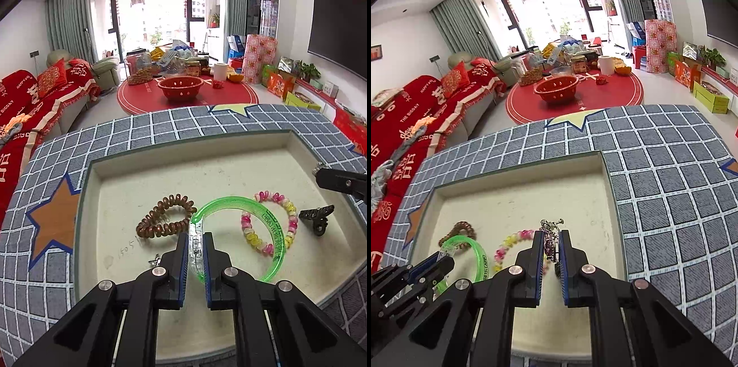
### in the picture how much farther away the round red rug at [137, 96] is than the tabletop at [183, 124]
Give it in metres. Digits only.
0.430

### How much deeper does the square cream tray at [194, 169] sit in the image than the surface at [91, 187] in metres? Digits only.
0.031

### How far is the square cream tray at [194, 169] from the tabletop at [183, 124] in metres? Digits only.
0.119

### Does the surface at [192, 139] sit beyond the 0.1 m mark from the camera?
Yes.

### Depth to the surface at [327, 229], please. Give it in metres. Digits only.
0.148

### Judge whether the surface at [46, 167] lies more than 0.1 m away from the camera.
Yes.

